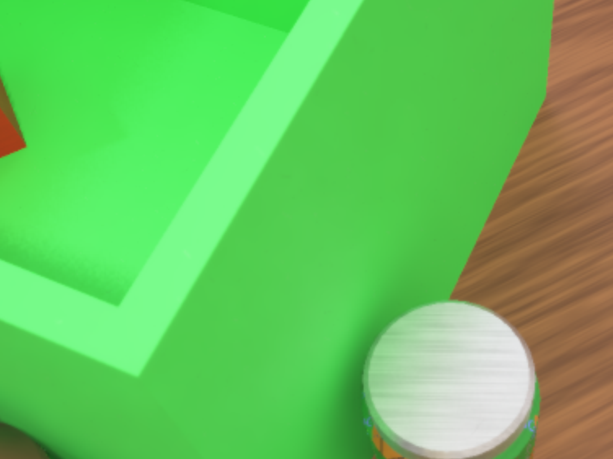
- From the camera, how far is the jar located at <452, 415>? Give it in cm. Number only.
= 31
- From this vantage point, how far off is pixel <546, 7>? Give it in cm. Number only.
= 43
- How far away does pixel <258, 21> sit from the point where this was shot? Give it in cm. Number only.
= 54
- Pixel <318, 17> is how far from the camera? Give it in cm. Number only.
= 25
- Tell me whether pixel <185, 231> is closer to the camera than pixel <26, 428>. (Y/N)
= Y
